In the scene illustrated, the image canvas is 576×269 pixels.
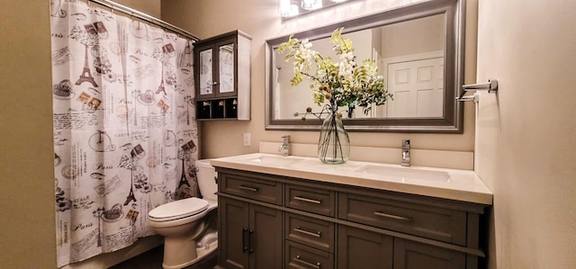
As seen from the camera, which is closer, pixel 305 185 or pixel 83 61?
pixel 305 185

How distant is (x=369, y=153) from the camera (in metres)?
1.58

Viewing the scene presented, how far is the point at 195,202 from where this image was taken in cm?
201

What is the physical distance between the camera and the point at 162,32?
2088 millimetres

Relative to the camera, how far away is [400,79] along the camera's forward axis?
1505 millimetres

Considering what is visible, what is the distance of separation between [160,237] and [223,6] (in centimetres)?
228

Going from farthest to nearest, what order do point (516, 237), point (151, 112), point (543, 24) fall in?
point (151, 112), point (516, 237), point (543, 24)

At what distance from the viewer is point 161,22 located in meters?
2.13

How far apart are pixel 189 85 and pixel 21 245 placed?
195cm

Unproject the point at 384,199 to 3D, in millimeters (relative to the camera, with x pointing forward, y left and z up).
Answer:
(1053, -428, -287)

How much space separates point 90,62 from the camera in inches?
65.2

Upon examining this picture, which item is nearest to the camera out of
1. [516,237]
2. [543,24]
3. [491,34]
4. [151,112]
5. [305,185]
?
[543,24]

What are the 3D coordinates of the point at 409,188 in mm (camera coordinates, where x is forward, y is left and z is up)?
(981, -503, -223)

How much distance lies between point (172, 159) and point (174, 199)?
371 mm

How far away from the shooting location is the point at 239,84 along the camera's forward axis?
6.84 feet

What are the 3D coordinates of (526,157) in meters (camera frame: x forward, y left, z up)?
(0.56, -0.56, -0.05)

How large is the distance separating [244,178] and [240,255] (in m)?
0.50

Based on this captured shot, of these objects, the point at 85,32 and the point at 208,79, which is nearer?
the point at 85,32

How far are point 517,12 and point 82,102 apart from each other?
2.24 metres

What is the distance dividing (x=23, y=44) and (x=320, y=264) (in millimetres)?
1369

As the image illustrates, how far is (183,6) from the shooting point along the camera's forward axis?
2666mm

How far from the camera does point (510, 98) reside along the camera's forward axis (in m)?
0.68

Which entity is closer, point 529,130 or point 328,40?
point 529,130
